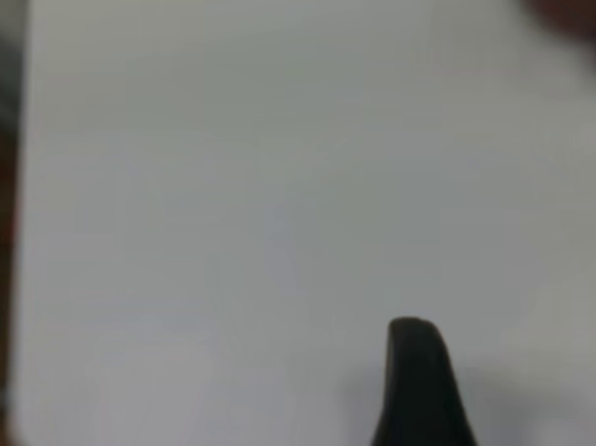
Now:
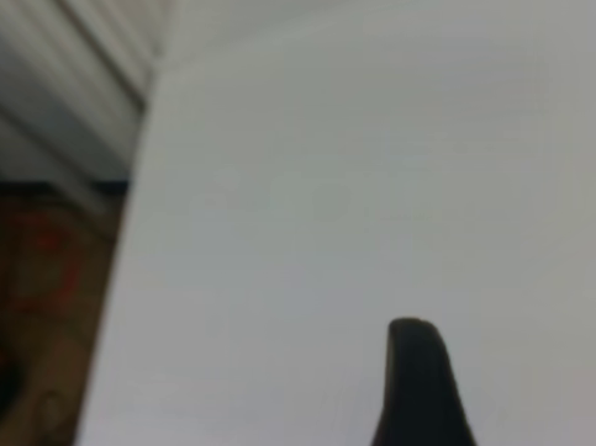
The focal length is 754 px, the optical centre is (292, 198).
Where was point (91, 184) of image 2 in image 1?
hidden
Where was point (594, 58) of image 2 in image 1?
out of view
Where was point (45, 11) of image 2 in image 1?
out of view
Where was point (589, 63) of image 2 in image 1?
out of view
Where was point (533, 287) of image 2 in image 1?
[521, 107]
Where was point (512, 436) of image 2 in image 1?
[508, 283]
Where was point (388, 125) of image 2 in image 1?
out of view
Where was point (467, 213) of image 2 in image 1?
[434, 30]
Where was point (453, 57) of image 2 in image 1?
out of view
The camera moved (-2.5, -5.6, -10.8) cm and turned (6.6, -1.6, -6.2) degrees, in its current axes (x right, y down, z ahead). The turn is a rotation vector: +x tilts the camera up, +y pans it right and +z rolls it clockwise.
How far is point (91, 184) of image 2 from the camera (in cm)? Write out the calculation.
In image 1: hidden, so can't triangulate
Depth by eye ≈ 161.7 cm
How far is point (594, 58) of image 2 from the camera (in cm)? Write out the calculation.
In image 1: out of view, so can't triangulate
Depth by eye ≈ 65.0 cm
